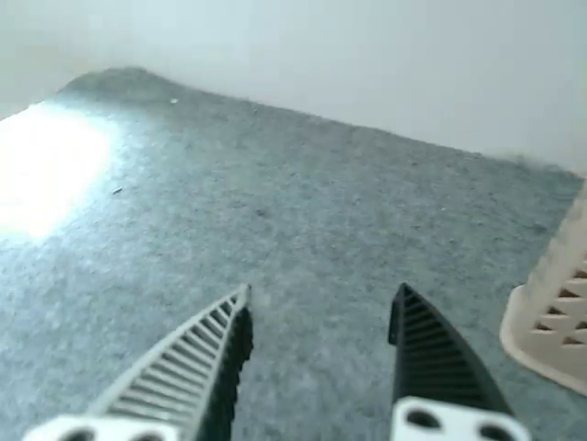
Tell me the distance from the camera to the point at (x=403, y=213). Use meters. 0.319
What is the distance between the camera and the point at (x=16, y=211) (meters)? 0.298
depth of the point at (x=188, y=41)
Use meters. 0.452
